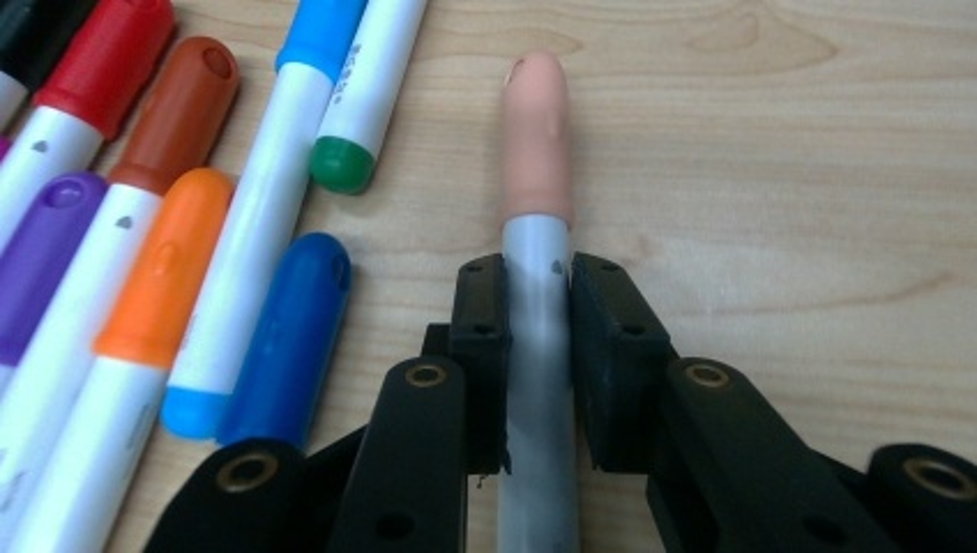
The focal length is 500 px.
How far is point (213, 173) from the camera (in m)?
0.118
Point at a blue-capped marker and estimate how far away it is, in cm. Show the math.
Location: (286, 335)
Edge pixels: (253, 332), (327, 358)
Size in the image = sqrt((327 - 253)^2 + (358 - 332)^2) = 78 px
Real size ≈ 1.6 cm
Depth = focal length * real size / size in the image = 500 * 1.6 / 78 = 10.3 cm
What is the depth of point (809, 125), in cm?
12.5
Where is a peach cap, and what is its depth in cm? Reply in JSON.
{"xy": [535, 139], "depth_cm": 10.0}
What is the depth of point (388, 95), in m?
0.126
